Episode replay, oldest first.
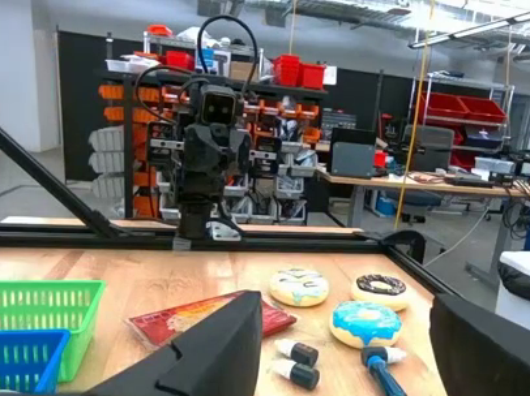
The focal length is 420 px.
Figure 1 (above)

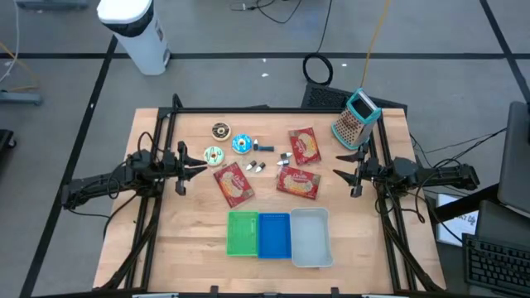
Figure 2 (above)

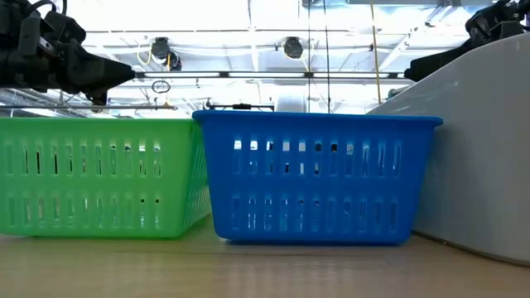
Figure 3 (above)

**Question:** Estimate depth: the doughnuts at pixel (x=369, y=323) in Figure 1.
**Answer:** 48.0 centimeters.

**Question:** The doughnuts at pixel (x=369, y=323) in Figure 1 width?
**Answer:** 8.0 centimeters.

